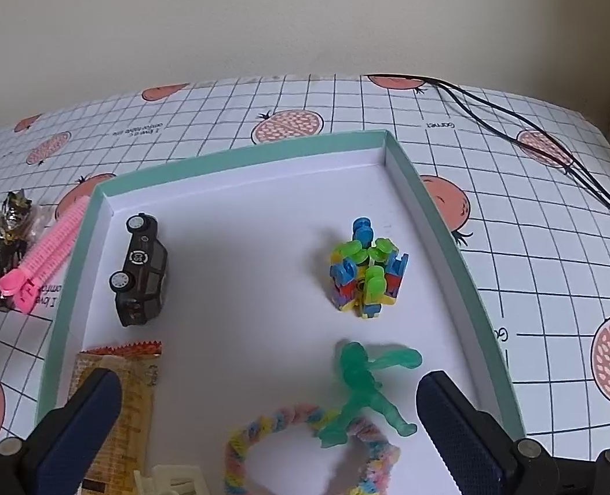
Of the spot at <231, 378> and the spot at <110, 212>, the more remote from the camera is the spot at <110, 212>.
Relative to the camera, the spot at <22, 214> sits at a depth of 8.8 inches.
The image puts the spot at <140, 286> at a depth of 7.0 inches.
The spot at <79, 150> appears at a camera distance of 13.6 inches.
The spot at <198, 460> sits 5.7 inches from the camera.
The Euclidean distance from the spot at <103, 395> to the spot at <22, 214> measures 9.2 inches.
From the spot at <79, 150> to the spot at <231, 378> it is 13.3 inches.
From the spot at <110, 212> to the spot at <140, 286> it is 4.4 inches.
